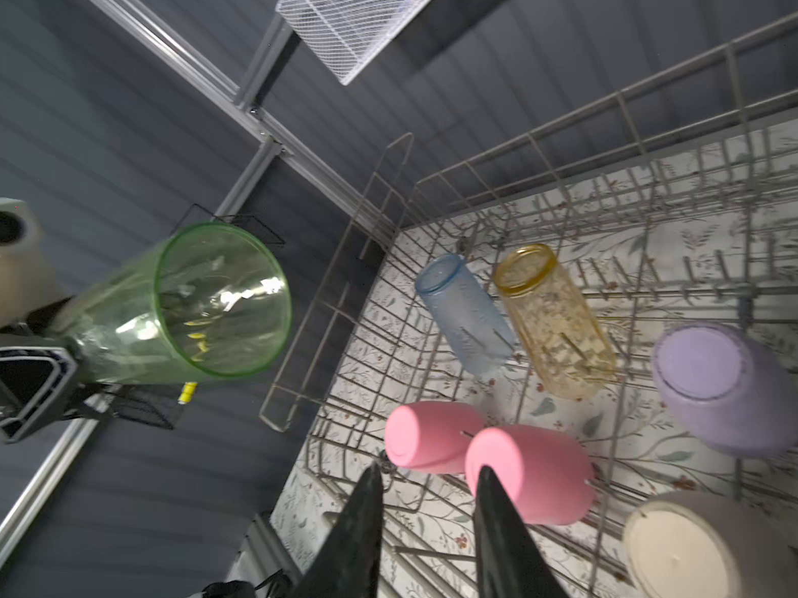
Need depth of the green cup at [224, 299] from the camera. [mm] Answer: about 225 millimeters
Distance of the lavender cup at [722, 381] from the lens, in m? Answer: about 0.20 meters
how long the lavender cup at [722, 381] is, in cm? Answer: about 11 centimeters
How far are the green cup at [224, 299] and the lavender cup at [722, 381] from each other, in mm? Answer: about 311 millimeters
